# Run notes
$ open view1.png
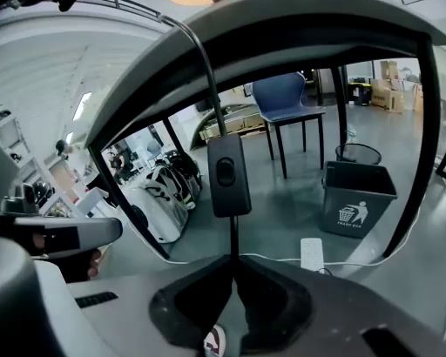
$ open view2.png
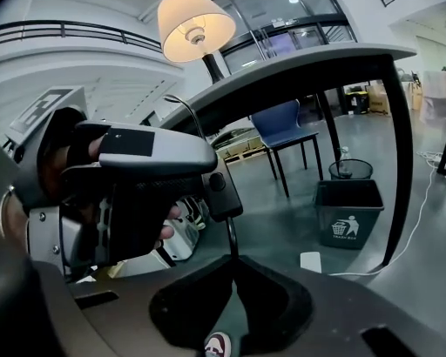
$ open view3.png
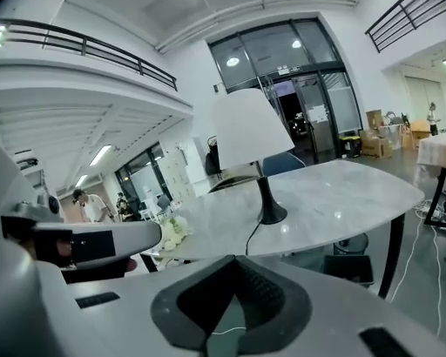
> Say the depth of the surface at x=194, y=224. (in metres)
0.55 meters
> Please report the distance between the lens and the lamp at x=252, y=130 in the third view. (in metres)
0.28 meters
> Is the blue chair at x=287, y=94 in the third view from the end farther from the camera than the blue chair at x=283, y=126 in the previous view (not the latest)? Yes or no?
no
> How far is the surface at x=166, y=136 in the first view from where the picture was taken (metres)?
3.54 meters
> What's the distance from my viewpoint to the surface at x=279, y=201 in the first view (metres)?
0.75 meters
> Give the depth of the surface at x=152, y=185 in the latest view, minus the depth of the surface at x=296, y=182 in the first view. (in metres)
3.66 meters
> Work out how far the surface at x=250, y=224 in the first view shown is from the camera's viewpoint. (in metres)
0.70 meters
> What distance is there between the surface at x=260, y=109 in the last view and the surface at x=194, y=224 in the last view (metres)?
0.50 meters
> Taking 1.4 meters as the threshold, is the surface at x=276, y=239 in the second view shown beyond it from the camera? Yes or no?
no
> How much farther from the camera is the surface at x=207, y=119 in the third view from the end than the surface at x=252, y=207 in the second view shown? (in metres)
1.22 meters
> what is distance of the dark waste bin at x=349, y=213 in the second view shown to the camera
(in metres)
0.34 meters
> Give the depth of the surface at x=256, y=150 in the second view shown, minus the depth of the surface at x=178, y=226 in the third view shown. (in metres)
1.74 meters
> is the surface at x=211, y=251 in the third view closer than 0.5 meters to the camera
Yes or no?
yes
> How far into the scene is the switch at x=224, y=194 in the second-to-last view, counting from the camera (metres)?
0.12 meters
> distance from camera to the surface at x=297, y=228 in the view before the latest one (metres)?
0.66 meters
